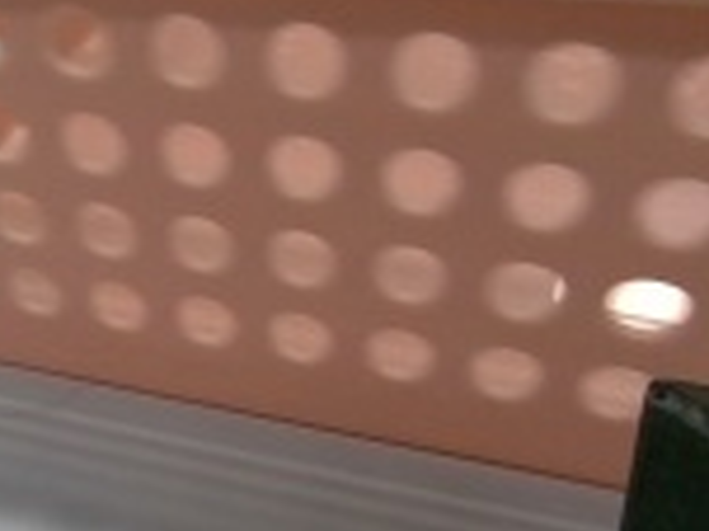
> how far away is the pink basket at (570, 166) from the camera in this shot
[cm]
13
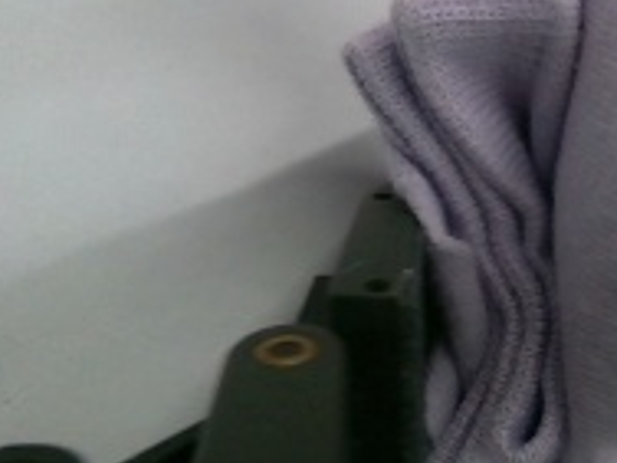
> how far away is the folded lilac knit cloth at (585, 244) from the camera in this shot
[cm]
8
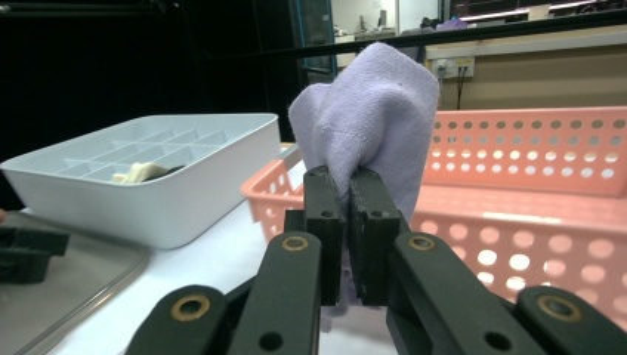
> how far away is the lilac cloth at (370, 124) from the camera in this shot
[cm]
10
